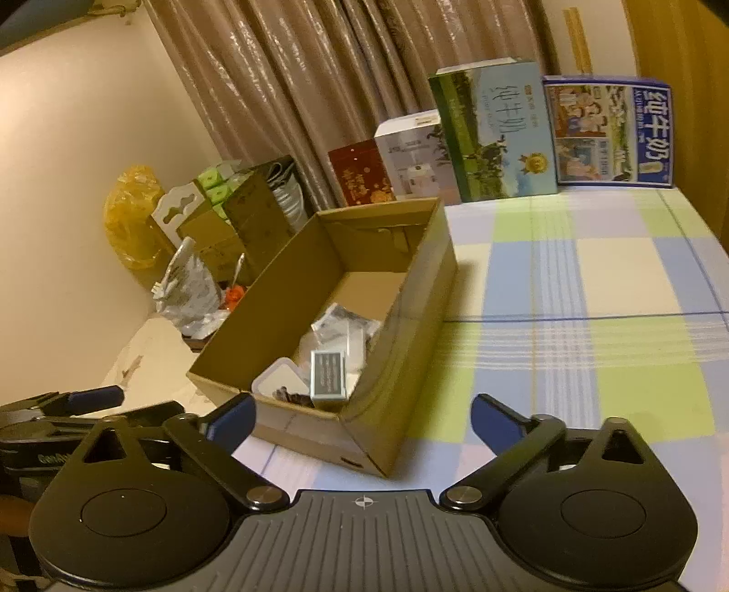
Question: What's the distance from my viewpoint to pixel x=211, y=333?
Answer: The distance between the lens and pixel x=211, y=333 is 42.0 in.

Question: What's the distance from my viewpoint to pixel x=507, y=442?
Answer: The distance between the lens and pixel x=507, y=442 is 3.9 in.

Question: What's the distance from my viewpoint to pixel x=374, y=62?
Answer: The distance between the lens and pixel x=374, y=62 is 46.6 in.

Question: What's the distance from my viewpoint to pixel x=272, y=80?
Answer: The distance between the lens and pixel x=272, y=80 is 52.7 in.

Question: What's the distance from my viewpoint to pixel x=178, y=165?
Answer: The distance between the lens and pixel x=178, y=165 is 65.1 in.

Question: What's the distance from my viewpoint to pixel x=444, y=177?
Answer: The distance between the lens and pixel x=444, y=177 is 24.9 in.

